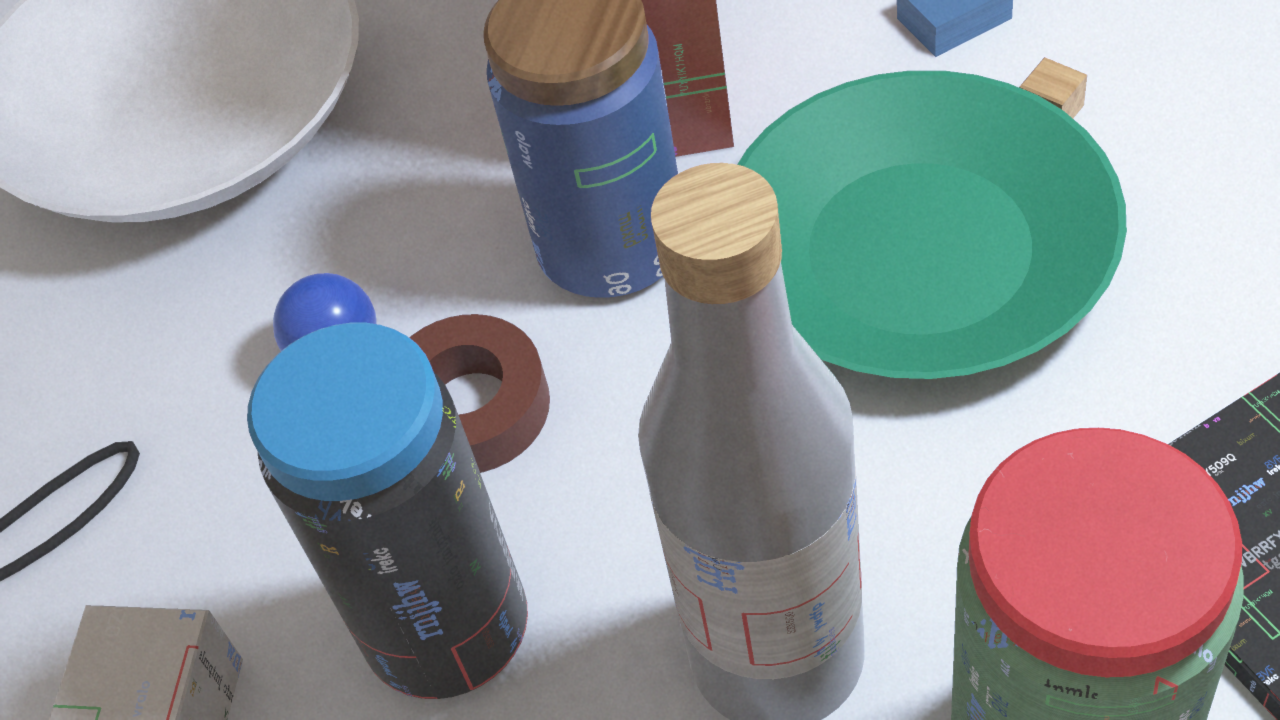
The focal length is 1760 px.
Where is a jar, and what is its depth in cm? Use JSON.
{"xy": [389, 507], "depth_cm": 50.5}
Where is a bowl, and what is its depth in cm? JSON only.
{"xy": [163, 99], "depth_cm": 79.4}
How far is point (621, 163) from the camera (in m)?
0.635
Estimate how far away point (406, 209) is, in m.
0.742
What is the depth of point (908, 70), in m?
0.720
